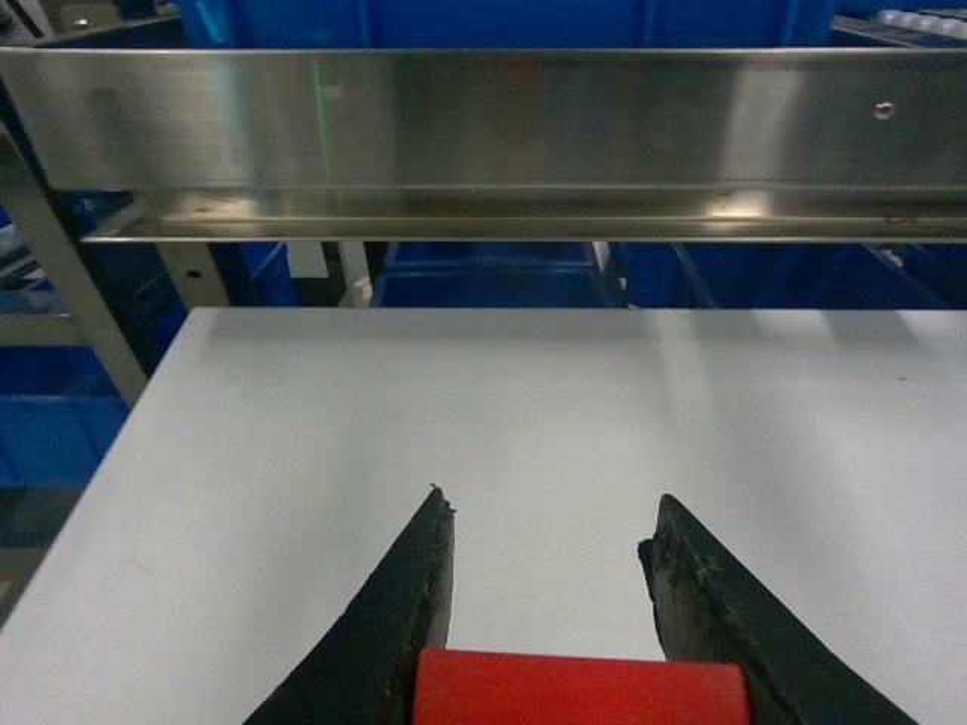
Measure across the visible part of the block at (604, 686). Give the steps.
True size: about 3.7 cm
Endpoints: (417, 686), (745, 686)
Size in the image = 745 - 417 = 328 px
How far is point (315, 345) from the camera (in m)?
0.414
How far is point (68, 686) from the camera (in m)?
0.256
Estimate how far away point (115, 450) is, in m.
0.350
